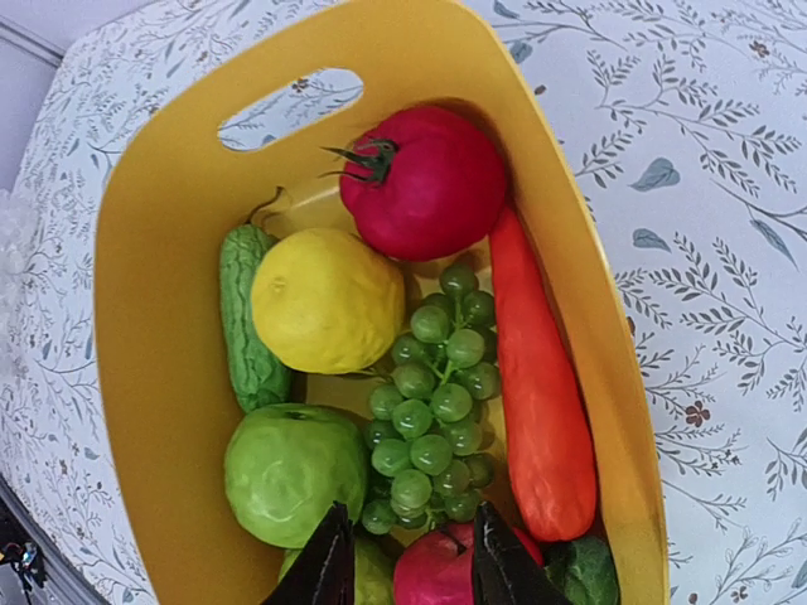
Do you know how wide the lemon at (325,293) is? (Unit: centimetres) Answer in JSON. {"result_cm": 7.5}
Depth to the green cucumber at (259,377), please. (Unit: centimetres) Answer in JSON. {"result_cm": 22.8}
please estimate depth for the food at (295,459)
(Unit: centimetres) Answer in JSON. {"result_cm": 18.0}
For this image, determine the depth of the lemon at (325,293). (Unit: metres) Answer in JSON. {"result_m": 0.182}
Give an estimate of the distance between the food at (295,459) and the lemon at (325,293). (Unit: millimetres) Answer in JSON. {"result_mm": 76}
